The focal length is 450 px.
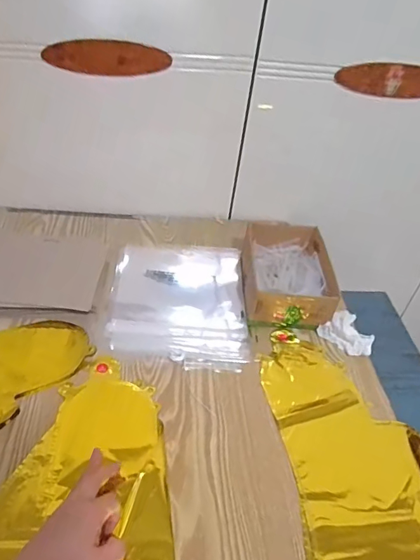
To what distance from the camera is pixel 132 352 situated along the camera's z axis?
61.8 cm

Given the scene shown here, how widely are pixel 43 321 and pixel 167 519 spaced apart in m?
0.339

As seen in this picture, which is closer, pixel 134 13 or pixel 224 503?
pixel 224 503

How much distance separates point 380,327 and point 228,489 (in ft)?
1.240

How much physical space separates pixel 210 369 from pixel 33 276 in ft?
1.054

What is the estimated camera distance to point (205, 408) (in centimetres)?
56.9

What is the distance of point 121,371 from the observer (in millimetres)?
594

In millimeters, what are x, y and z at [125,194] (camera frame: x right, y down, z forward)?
(-198, -199, 1062)

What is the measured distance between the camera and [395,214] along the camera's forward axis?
0.993 metres

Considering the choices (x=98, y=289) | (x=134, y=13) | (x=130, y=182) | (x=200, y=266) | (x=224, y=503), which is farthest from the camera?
(x=130, y=182)

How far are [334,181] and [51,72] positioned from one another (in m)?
0.601

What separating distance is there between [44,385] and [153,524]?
8.95 inches

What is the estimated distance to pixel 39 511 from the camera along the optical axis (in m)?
0.449

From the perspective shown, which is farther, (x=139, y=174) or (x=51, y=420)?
(x=139, y=174)

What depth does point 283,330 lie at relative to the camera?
2.252 ft

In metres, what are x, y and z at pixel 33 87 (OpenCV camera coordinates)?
(-0.313, -0.340, 0.807)

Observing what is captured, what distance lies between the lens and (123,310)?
26.41 inches

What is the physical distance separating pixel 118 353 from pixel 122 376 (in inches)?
1.45

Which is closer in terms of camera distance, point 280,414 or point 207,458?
point 207,458

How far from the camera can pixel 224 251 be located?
0.838 m

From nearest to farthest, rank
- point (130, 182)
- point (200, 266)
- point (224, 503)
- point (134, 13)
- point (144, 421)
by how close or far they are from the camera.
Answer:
point (224, 503) < point (144, 421) < point (200, 266) < point (134, 13) < point (130, 182)

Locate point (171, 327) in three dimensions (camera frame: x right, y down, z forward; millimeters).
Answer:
(-57, 71, 662)

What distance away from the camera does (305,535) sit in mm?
466
